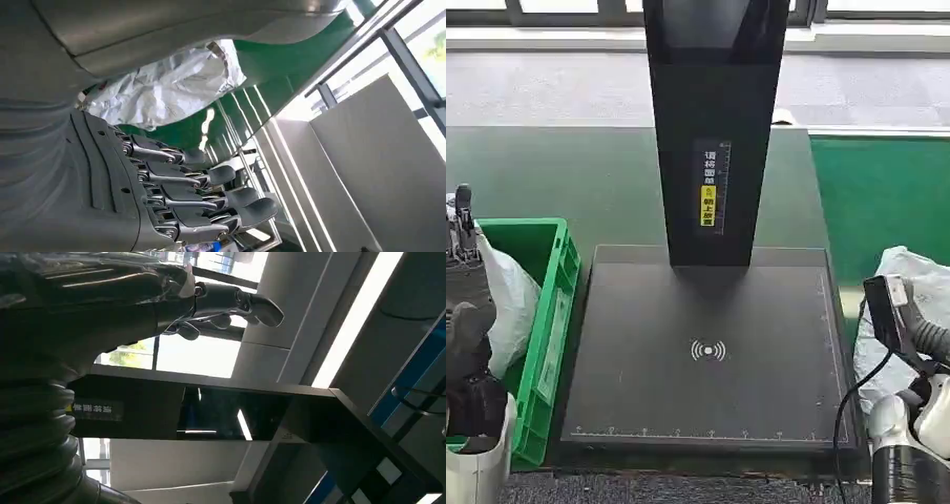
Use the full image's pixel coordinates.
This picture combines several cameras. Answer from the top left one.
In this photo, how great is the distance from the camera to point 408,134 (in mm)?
2348

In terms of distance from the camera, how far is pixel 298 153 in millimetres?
3464

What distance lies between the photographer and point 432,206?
2.394 metres

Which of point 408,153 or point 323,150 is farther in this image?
point 323,150

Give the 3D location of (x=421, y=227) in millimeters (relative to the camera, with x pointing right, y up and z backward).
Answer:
(2252, -1153, -2576)

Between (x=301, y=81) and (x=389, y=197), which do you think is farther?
(x=389, y=197)

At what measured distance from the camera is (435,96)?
2175 mm

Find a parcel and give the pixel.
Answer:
[172, 86]

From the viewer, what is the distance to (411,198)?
2.548 metres

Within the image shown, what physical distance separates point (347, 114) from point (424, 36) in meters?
1.069

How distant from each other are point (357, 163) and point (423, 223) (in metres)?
0.901

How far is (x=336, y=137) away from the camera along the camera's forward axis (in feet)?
10.435

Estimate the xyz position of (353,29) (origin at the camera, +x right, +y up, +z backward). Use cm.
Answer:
(39.6, 30.0, -68.9)

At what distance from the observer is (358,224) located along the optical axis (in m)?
3.256

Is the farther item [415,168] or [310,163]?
[310,163]

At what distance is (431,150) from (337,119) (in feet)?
3.379

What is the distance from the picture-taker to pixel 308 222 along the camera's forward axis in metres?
3.553

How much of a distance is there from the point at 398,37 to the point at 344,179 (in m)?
1.974
